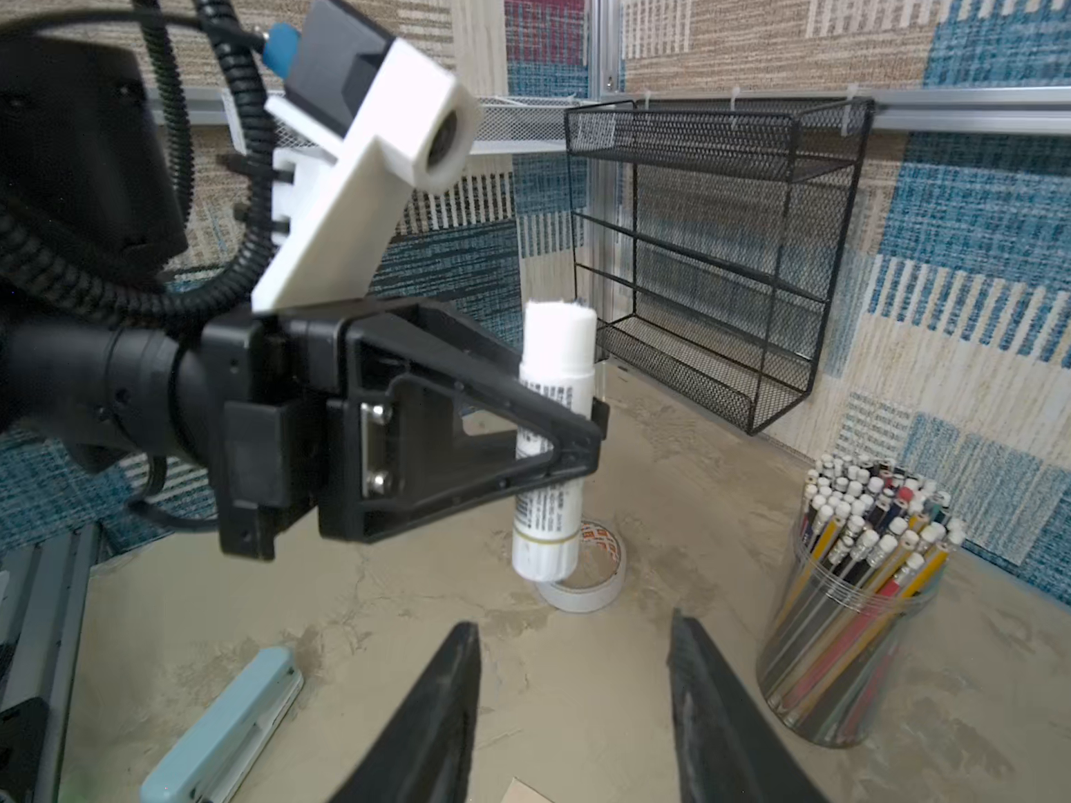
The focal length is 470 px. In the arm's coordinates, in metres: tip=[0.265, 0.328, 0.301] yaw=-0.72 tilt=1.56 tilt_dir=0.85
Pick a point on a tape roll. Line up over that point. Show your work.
Tape roll: at (577, 600)
Where the gripper would land: below the image
Gap right in the image ≈ 0.005 m
Gap up in the image ≈ 0.228 m
Image right, in the arm's axes = (cos(yaw), sin(yaw)) = (cos(-0.72), sin(-0.72)) = (0.752, -0.659)
Image up, in the arm's axes = (-sin(yaw), cos(yaw)) = (0.659, 0.752)
Move = gap right · image right + gap up · image up = 0.005 · (0.752, -0.659) + 0.228 · (0.659, 0.752) = (0.154, 0.168) m
Target = tip + move = (0.265, 0.328) + (0.154, 0.168) = (0.419, 0.496) m
Distance to move = √(0.154² + 0.168²) = 0.228 m
Lined up before moving (within 0.02 m)? 0.228 ≥ 0.02, so no
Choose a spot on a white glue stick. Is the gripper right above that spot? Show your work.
White glue stick: at (553, 369)
Where the gripper would land: below the image
Gap right in the image ≈ -0.005 m
Gap up in the image ≈ 0.074 m
Image right, in the arm's axes = (cos(yaw), sin(yaw)) = (cos(-0.72), sin(-0.72)) = (0.752, -0.659)
Image up, in the arm's axes = (-sin(yaw), cos(yaw)) = (0.659, 0.752)
Move = gap right · image right + gap up · image up = -0.005 · (0.752, -0.659) + 0.074 · (0.659, 0.752) = (0.045, 0.059) m
Target = tip + move = (0.265, 0.328) + (0.045, 0.059) = (0.310, 0.387) m
Distance to move = √(0.045² + 0.059²) = 0.074 m
Lined up (within 0.02 m)? 0.074 ≥ 0.02, so no
